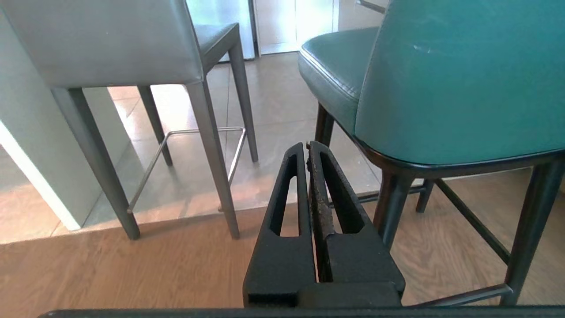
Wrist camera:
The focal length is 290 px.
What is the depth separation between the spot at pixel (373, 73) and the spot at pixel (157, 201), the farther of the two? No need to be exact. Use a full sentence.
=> Relative to the spot at pixel (373, 73), the spot at pixel (157, 201) is further back by 79 cm.
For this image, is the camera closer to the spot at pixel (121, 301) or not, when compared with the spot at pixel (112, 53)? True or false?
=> False
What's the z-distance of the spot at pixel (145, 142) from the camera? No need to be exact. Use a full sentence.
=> The camera sees the spot at pixel (145, 142) at a depth of 144 cm.
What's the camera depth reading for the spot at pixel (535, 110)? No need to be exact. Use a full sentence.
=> The depth of the spot at pixel (535, 110) is 27 cm.
